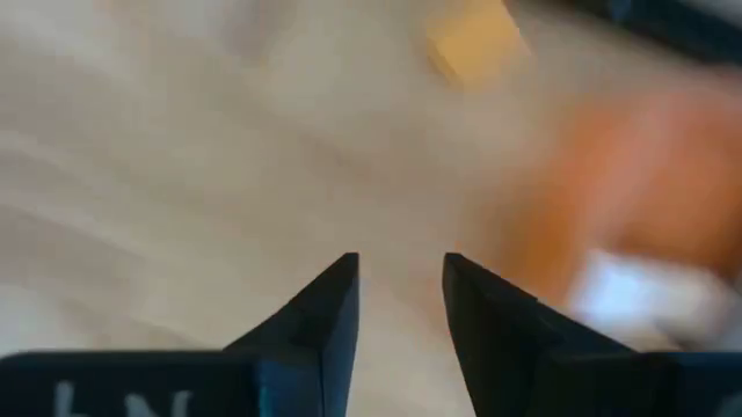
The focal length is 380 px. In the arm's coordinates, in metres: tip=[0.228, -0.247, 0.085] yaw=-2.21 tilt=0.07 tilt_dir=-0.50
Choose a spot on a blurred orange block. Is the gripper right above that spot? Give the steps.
Blurred orange block: at (475, 46)
Going straight down, the gripper lands at: (393, 192)
Error right in the image ≈ 0.037 m
Error up in the image ≈ 0.071 m
Image right, in the arm's axes = (cos(yaw), sin(yaw)) = (cos(-2.21), sin(-2.21)) = (-0.597, -0.803)
Image up, in the arm's axes = (-sin(yaw), cos(yaw)) = (0.803, -0.597)
Move = error right * image right + error up * image up = 0.037 * (-0.597, -0.803) + 0.071 * (0.803, -0.597) = (0.035, -0.072) m
Goal = tip + move = (0.228, -0.247) + (0.035, -0.072) = (0.263, -0.319) m
Length of the move = sqrt(0.035^2 + (-0.072)^2) = 0.080 m
Lined up (within 0.02 m)? 0.080 >= 0.02, so no
